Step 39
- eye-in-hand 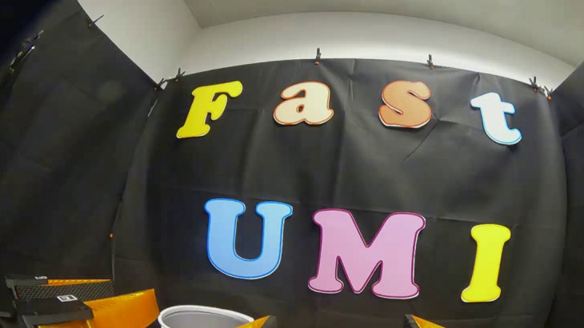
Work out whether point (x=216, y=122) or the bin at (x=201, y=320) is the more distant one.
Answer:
point (x=216, y=122)
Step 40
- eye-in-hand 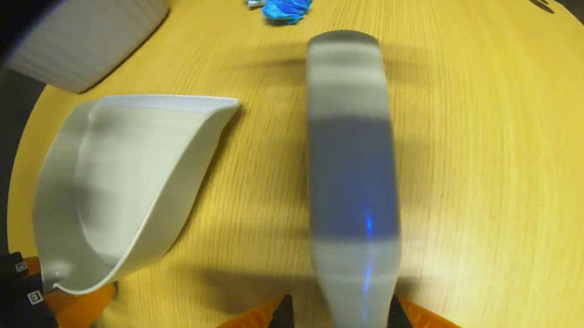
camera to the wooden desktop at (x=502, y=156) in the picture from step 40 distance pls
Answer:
around 13.3cm
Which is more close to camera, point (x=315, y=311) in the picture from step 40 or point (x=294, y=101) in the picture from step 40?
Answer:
point (x=315, y=311) in the picture from step 40
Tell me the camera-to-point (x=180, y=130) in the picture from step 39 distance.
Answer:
around 41.6cm
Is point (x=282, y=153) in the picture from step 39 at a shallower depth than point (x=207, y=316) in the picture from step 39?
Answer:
no
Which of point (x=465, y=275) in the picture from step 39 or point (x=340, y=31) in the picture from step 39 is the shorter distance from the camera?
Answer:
point (x=465, y=275) in the picture from step 39
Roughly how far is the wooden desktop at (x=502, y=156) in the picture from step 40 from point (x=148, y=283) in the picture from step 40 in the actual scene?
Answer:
around 28.9cm
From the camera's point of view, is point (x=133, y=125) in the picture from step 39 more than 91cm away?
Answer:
no
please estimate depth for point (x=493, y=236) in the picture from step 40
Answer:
around 12.0cm
